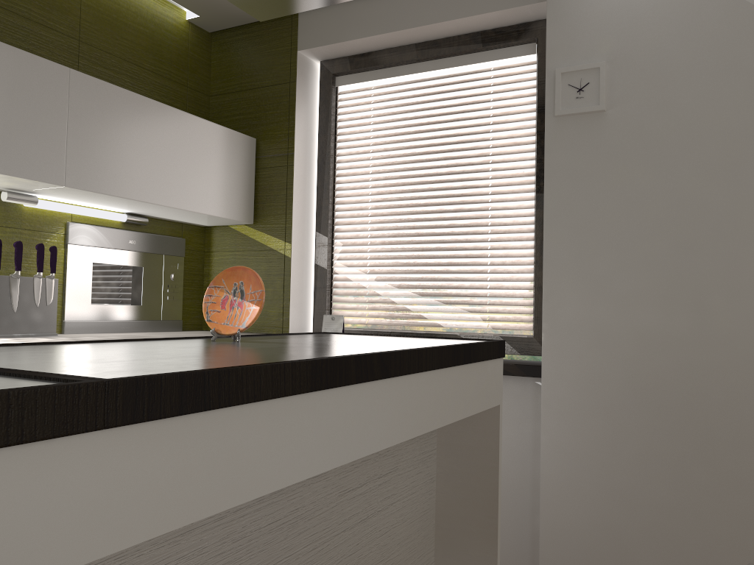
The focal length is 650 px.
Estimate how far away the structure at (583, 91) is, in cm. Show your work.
Edges: (580, 64), (580, 112)
Actual size ≈ 17.9 cm
Size in pixels = 112 - 64 = 48 px
Distance = focal length × actual size / size in pixels = 650 × 17.9 / 48 = 242.4 cm
